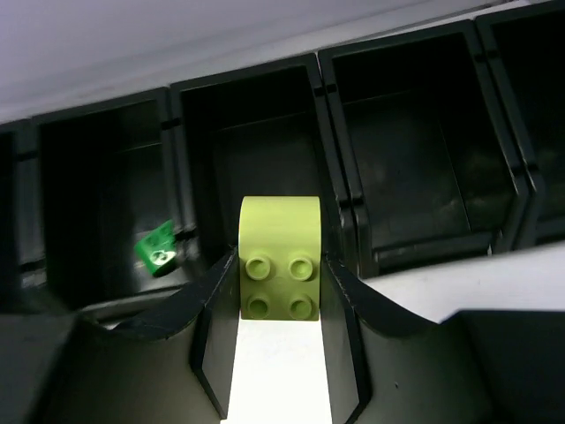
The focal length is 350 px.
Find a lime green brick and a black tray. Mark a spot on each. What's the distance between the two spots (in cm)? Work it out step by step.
Lime green brick: pixel (279, 227), depth: about 13.2 cm
Black tray: pixel (438, 190), depth: about 31.5 cm
Difference in the image plane: about 14.7 cm
Depth difference = 31.5 - 13.2 = 18.3 cm
Straight-line distance = sqrt(difference in the image plane^2 + depth difference^2) = sqrt(14.7^2 + 18.3^2) = 23.5 cm
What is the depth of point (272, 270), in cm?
13.3
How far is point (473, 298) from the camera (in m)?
0.296
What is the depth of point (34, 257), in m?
0.259
